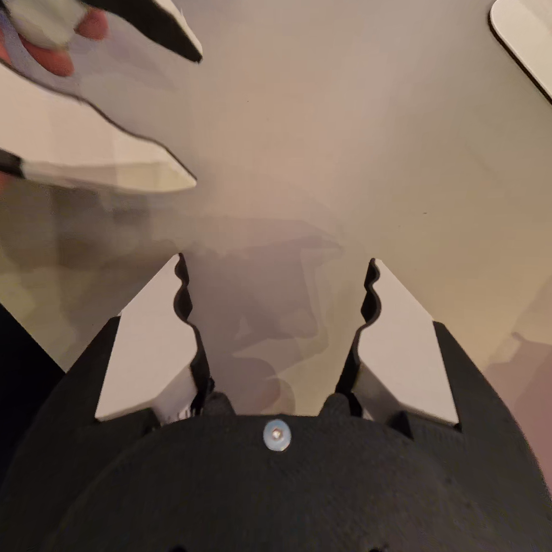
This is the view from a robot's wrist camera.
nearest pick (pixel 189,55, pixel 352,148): pixel 189,55
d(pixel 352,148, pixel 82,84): 0.192 meters
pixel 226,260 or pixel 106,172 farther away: pixel 226,260
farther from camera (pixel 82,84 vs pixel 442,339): pixel 82,84
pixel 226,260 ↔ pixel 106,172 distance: 0.082 meters
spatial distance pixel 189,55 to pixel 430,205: 0.188 meters
